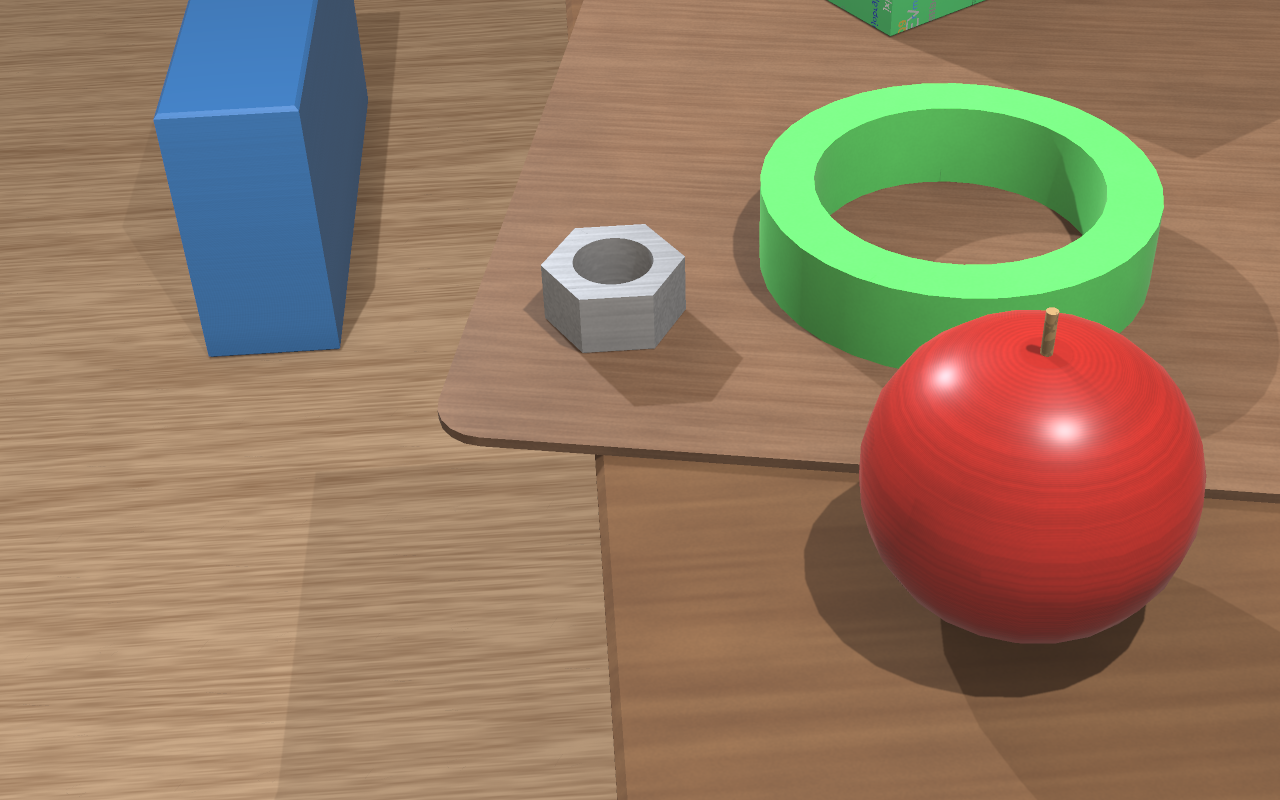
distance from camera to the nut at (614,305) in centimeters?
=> 44.4
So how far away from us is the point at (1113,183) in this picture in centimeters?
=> 46.3
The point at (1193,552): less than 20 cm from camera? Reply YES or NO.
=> NO
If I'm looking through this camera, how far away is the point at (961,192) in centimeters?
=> 50.6
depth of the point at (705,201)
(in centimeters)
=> 50.6
